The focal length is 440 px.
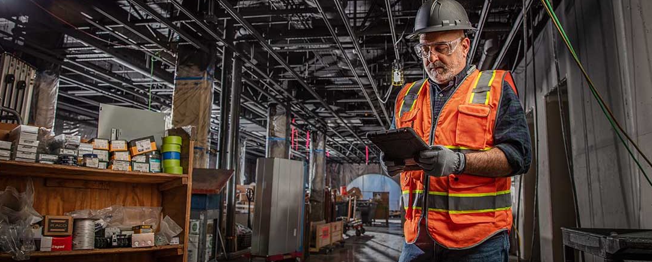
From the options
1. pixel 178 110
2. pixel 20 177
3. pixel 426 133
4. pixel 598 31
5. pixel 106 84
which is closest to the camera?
pixel 426 133

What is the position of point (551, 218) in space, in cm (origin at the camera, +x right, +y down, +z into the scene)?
(254, 99, 489)

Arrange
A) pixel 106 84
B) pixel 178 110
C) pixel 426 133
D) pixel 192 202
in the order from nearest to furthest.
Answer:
pixel 426 133, pixel 192 202, pixel 178 110, pixel 106 84

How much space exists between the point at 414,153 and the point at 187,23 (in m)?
5.26

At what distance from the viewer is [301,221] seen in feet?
22.9

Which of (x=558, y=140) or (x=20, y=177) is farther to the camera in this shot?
(x=558, y=140)

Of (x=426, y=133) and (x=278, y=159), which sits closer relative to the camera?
(x=426, y=133)

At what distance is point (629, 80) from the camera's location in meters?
2.70

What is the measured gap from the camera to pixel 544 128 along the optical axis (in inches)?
201

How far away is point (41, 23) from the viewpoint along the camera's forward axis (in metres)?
6.08

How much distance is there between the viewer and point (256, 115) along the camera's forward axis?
13194mm

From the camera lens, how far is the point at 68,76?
8500 millimetres

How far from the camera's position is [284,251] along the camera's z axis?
21.3ft

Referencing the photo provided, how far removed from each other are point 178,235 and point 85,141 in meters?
0.91

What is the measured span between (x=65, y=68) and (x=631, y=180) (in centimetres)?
905

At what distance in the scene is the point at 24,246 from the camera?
2.49 metres

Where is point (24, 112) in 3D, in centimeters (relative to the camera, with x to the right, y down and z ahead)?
(-361, -22, 522)

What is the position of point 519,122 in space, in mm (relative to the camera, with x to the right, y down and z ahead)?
(587, -25, 1313)

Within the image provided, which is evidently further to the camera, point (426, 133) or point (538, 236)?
point (538, 236)

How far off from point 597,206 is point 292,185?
436cm

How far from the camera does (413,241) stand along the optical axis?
135cm

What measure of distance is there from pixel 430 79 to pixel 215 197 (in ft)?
12.9

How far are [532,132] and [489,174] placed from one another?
19.5ft
